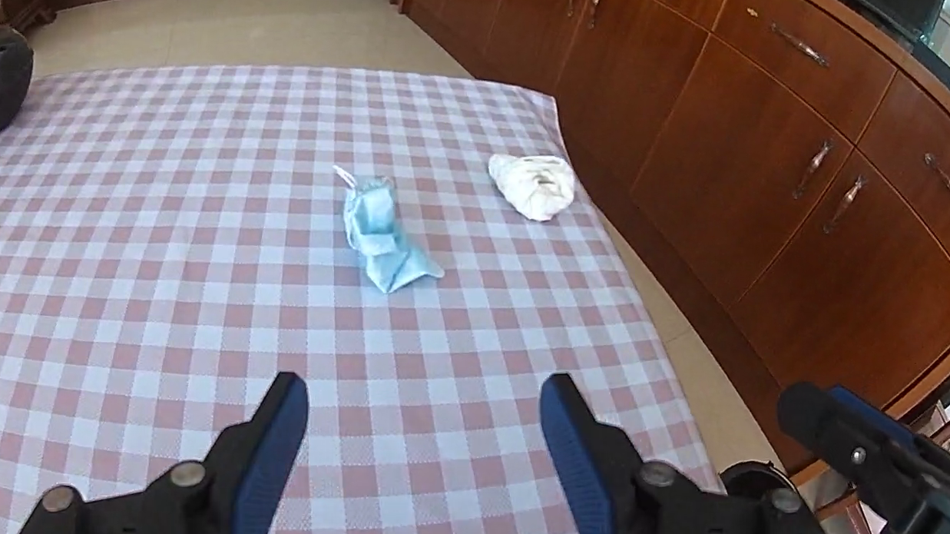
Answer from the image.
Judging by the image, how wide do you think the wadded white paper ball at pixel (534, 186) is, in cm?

Close to 5.8 cm.

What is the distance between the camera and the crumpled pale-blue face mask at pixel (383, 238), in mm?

I'd say 246 mm.

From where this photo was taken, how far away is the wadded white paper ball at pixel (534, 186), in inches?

Roughly 12.3 in.

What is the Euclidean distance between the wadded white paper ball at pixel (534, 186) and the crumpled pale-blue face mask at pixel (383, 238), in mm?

Close to 126 mm.

